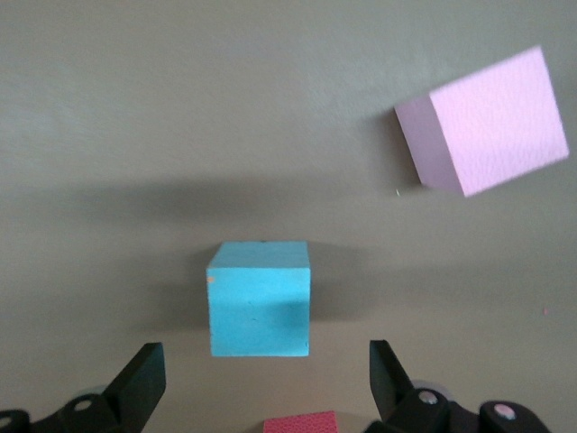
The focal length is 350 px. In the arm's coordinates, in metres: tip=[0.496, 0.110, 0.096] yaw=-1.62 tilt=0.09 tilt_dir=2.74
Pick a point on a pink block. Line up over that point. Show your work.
Pink block: pixel (488, 128)
Where the gripper would land: (274, 301)
Offset right in the image: about 0.117 m
Offset up in the image: about 0.100 m
Image right, in the arm's axes = (cos(yaw), sin(yaw)) = (cos(-1.62), sin(-1.62)) = (-0.049, -0.999)
Image up, in the arm's axes = (-sin(yaw), cos(yaw)) = (0.999, -0.049)
Move = offset right * image right + offset up * image up = 0.117 * (-0.049, -0.999) + 0.100 * (0.999, -0.049) = (0.094, -0.122) m
New position = tip + move = (0.496, 0.110) + (0.094, -0.122) = (0.590, -0.012) m
Length of the move = sqrt(0.094^2 + (-0.122)^2) = 0.154 m
Lined up before moving (within 0.02 m)? 0.154 >= 0.02, so no
